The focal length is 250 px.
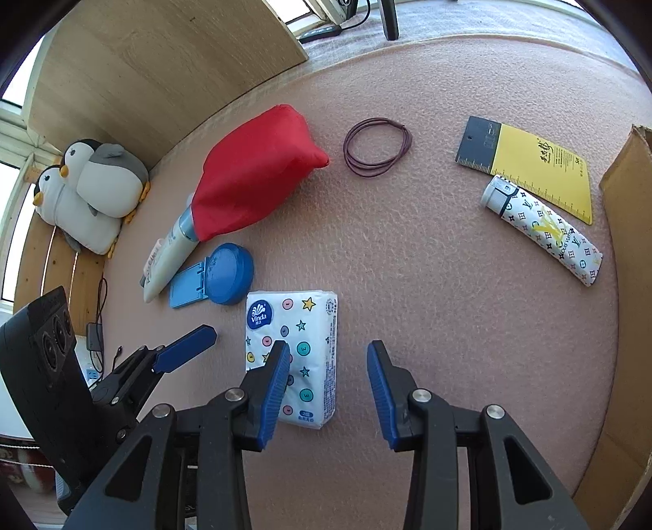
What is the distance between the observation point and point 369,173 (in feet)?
0.50

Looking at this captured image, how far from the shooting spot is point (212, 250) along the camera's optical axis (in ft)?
0.69

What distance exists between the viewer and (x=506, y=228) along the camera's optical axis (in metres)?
0.11

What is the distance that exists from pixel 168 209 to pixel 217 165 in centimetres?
19.2

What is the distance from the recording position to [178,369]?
21.4cm

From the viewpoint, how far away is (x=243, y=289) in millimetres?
177

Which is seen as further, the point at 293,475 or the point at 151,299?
the point at 151,299

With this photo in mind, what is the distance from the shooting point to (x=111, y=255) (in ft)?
1.36

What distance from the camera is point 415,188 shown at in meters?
0.14

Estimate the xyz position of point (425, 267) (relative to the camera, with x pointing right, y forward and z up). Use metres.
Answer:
(0.052, 0.127, 0.008)

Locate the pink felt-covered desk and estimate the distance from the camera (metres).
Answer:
[448, 265], 0.121 metres

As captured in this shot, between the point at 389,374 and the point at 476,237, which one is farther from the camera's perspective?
the point at 476,237

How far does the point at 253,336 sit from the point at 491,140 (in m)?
0.19

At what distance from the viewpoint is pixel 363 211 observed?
0.489ft

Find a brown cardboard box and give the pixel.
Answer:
(628, 285)

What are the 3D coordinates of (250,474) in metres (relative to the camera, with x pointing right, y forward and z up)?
(-0.063, 0.154, -0.156)

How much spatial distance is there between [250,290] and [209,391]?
0.10 m

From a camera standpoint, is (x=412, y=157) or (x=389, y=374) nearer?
(x=389, y=374)

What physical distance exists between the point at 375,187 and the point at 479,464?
15.1 cm
